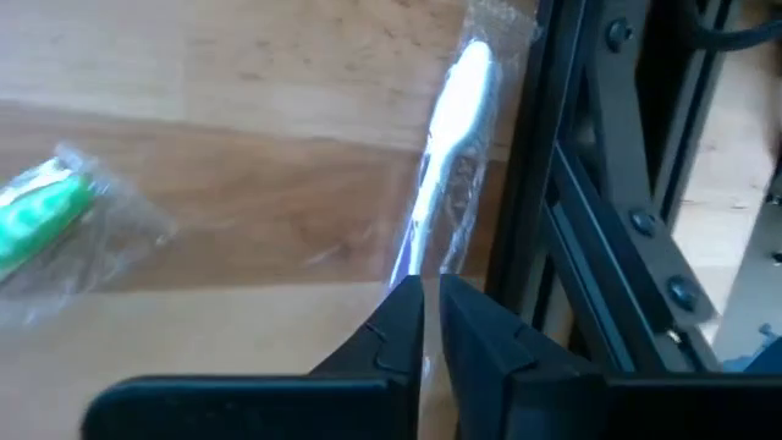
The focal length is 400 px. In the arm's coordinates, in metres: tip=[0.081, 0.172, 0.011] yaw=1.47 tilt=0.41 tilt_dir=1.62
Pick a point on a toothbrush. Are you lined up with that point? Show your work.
Toothbrush: pixel (460, 104)
Where the gripper would land: (410, 262)
Error right in the picture ≈ 0.015 m
Error up in the picture ≈ 0.048 m
Picture right, in the arm's axes = (cos(yaw), sin(yaw)) = (cos(1.47), sin(1.47)) = (0.101, 0.995)
Picture up, in the arm's axes = (-sin(yaw), cos(yaw)) = (-0.995, 0.101)
Move = error right · picture right + error up · picture up = 0.015 · (0.101, 0.995) + 0.048 · (-0.995, 0.101) = (-0.046, 0.020) m
Goal = tip + move = (0.081, 0.172) + (-0.046, 0.020) = (0.035, 0.192) m
Distance to move = √((-0.046)² + 0.020²) = 0.050 m
Lined up (within 0.02 m)? 0.050 ≥ 0.02, so no
